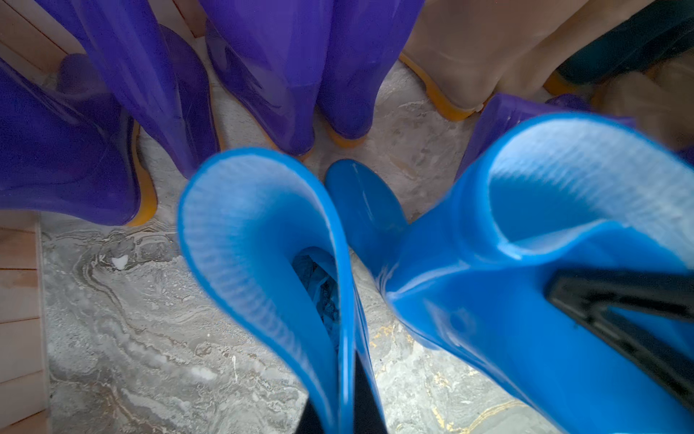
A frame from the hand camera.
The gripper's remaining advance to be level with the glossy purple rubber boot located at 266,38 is 0.136 metres.
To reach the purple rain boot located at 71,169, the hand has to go left.
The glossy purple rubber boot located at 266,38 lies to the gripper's left.
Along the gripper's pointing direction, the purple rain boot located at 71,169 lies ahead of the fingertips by 0.170 metres.
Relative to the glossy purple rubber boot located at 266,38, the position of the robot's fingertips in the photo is lower.
